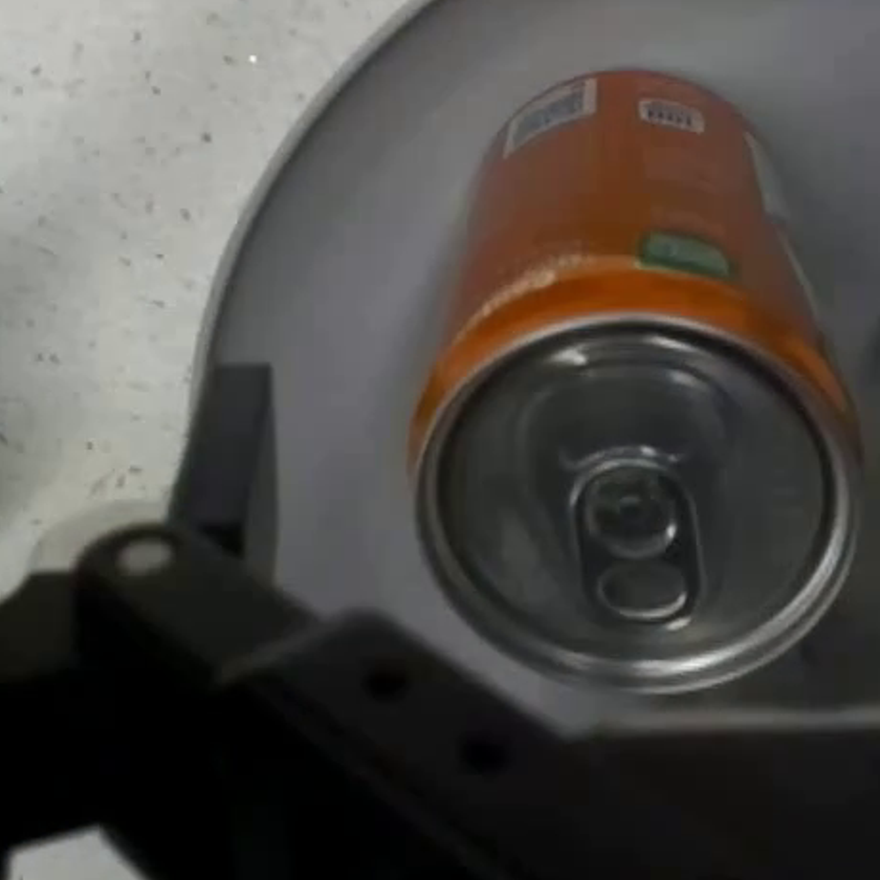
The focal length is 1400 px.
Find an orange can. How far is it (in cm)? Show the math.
Position in the image: (634, 454)
Opposite edges: (427, 386), (838, 375)
Apparent size = √((838 - 427)² + (386 - 375)²) = 411 px
Real size ≈ 4.9 cm
Distance = focal length · real size / apparent size = 1400 · 4.9 / 411 = 16.7 cm
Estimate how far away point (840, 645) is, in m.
0.294
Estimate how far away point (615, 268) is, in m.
0.171
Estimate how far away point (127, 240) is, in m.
0.278
